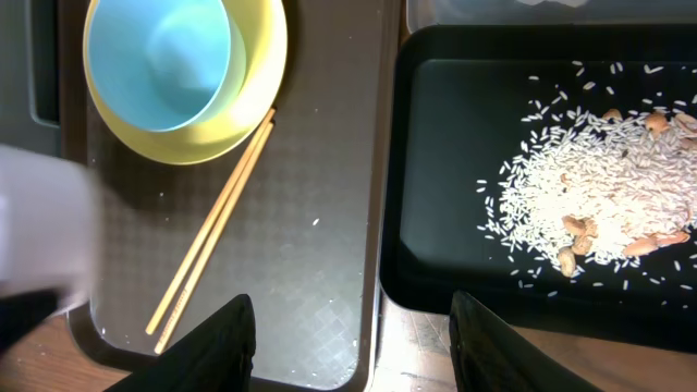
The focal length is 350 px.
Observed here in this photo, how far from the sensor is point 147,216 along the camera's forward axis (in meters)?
0.32

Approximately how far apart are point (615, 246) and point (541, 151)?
0.08 m

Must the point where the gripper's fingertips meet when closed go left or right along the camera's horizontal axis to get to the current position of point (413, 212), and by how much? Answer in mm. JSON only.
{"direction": "right", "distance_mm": 52}

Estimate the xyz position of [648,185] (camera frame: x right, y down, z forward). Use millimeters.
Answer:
(196, -6, 226)

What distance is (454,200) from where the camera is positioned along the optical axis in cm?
26.3

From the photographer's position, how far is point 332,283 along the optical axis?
0.951 feet

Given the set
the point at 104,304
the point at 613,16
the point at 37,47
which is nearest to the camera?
the point at 613,16

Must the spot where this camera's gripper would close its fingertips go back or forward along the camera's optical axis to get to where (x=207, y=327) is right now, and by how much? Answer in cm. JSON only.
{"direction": "back", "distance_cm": 2.2}

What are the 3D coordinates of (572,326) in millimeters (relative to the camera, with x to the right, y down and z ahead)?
(147, 85, 227)

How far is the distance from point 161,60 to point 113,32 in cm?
3.8

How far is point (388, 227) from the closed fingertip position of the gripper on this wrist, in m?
0.17

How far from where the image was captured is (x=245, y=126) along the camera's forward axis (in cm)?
28.4

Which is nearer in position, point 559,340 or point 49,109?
point 559,340

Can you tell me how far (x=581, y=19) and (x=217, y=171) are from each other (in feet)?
0.96

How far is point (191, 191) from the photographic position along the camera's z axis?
31.0 centimetres

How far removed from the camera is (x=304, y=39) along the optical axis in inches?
10.89

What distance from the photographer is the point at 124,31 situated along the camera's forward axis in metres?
0.29

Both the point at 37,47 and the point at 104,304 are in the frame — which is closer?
the point at 37,47

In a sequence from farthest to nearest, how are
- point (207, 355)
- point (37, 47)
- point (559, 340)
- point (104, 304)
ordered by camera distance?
point (104, 304) → point (37, 47) → point (559, 340) → point (207, 355)

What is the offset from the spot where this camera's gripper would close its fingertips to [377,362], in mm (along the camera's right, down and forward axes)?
(27, 104, 196)

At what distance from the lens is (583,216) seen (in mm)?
241

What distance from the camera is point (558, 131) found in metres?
0.24

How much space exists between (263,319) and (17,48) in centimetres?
30.4

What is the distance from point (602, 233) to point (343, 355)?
0.21 m

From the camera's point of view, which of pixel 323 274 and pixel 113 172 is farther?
pixel 113 172

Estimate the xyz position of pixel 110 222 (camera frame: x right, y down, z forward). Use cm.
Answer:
(-22.2, 2.7, 33.2)

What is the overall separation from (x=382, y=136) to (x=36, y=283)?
23.4 centimetres
